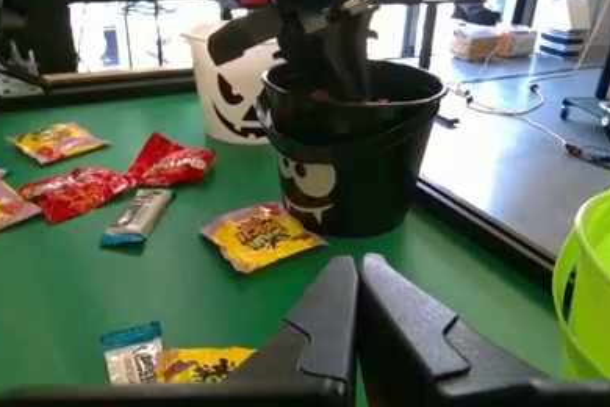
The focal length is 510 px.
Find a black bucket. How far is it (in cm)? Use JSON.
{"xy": [354, 143], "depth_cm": 35.7}
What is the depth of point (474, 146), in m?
3.055
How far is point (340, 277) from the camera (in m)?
0.091
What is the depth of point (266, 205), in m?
0.432
